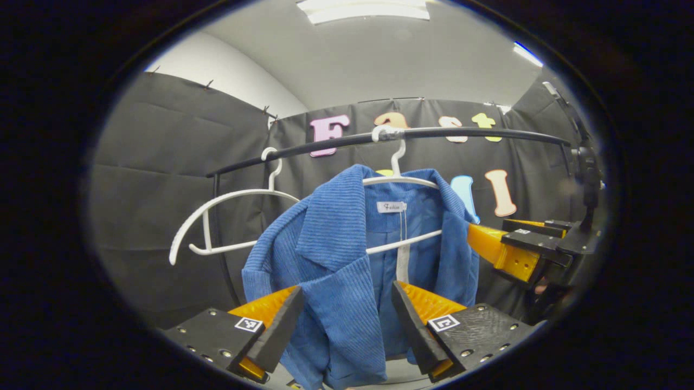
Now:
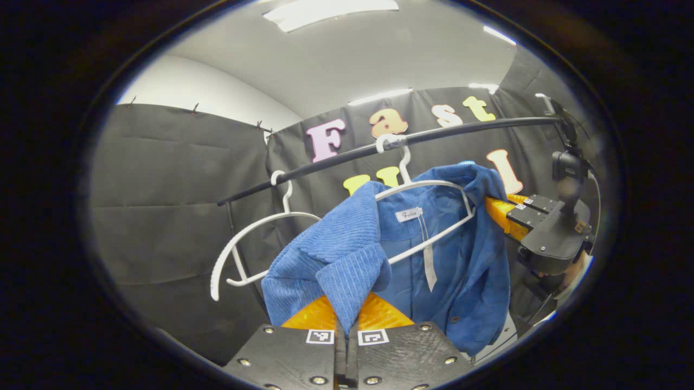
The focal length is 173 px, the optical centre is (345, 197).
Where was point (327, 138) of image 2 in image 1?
[329, 131]
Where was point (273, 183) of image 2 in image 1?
[263, 158]
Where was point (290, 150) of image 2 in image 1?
[290, 138]
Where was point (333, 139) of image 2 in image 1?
[335, 133]
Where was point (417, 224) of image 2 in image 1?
[398, 219]
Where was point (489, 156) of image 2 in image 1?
[487, 174]
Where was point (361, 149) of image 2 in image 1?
[356, 136]
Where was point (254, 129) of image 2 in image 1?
[260, 112]
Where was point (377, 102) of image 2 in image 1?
[386, 104]
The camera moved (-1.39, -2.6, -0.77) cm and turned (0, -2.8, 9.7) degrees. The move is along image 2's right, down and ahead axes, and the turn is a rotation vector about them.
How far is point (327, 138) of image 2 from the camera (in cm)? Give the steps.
Match in image 1: (329, 131)
Lens distortion: too large to triangulate
Estimated depth ≈ 110.5 cm
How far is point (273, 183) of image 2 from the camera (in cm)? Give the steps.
Match in image 1: (263, 158)
Lens distortion: too large to triangulate
Estimated depth ≈ 32.0 cm
